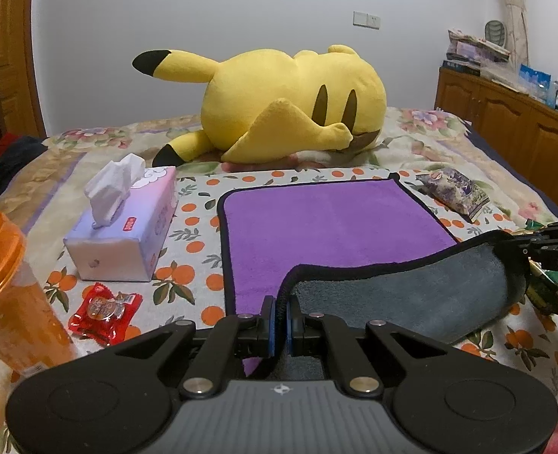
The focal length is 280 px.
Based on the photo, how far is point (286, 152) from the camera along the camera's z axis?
1.588 feet

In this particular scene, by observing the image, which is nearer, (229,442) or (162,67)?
(229,442)

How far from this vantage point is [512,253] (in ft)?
0.643

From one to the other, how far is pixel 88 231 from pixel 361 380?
0.875 ft

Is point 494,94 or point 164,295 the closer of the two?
point 164,295

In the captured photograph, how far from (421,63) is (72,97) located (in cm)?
218.2

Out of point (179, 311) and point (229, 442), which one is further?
point (179, 311)

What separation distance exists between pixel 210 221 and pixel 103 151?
0.460 metres

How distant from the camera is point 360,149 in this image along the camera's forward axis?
1.814 ft

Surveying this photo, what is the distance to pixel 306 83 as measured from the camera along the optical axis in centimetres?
49.2

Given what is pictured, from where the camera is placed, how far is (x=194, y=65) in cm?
44.5

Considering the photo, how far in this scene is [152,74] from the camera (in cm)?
43.4

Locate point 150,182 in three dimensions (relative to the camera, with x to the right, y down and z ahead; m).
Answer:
(-0.150, -0.053, 0.304)

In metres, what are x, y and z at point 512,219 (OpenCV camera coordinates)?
(0.437, -0.018, 0.394)

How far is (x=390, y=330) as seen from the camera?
0.085 m

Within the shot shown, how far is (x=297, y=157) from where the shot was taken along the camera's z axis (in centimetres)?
54.1

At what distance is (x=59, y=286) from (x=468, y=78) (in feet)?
6.427
